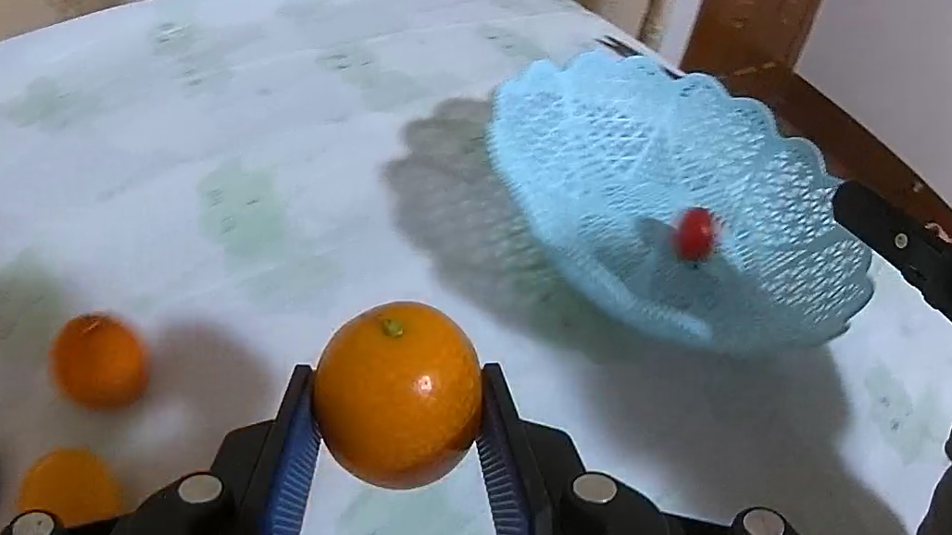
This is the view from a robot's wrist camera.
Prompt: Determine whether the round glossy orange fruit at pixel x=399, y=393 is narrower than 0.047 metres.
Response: Yes

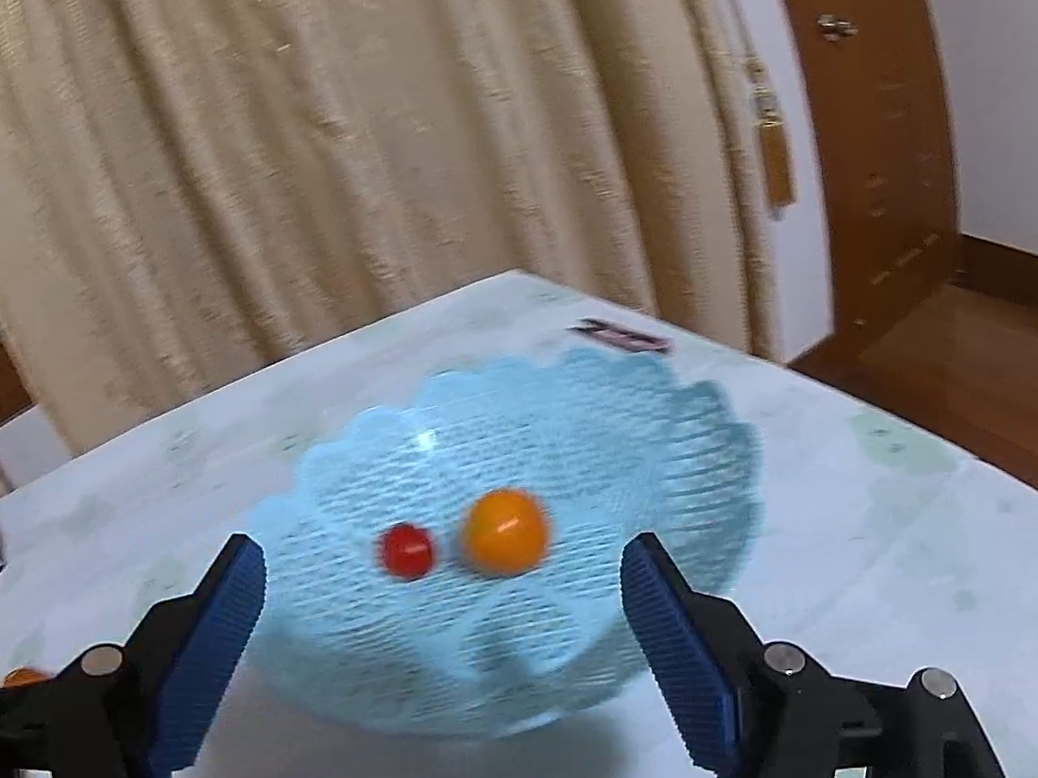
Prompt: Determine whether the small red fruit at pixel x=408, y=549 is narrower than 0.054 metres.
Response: Yes

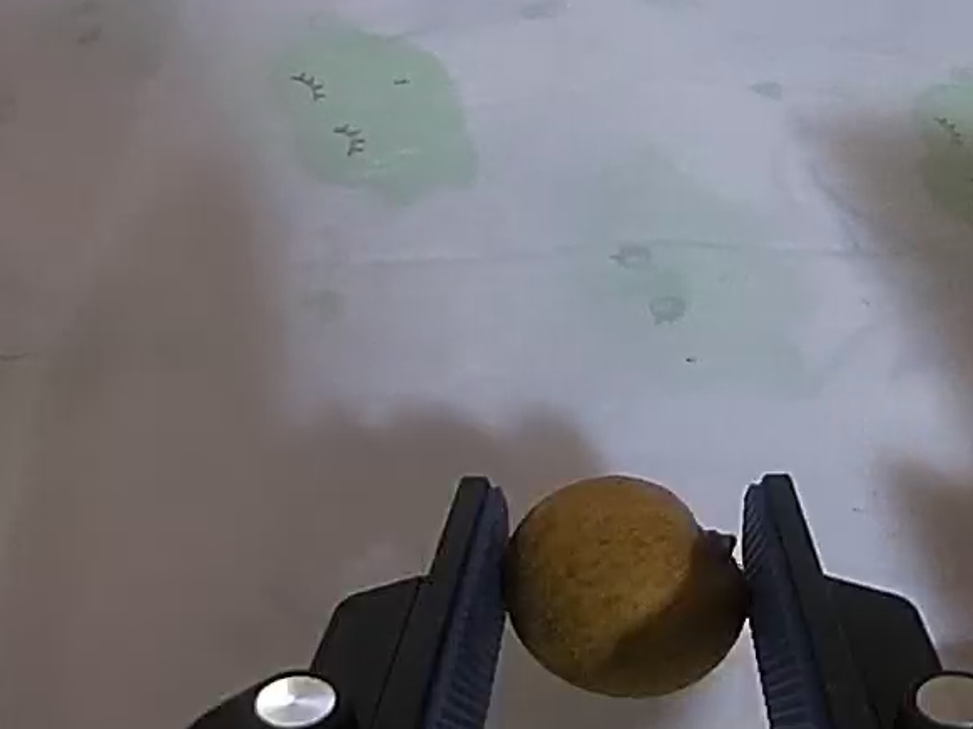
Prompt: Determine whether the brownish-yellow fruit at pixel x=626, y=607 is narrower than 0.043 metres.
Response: Yes

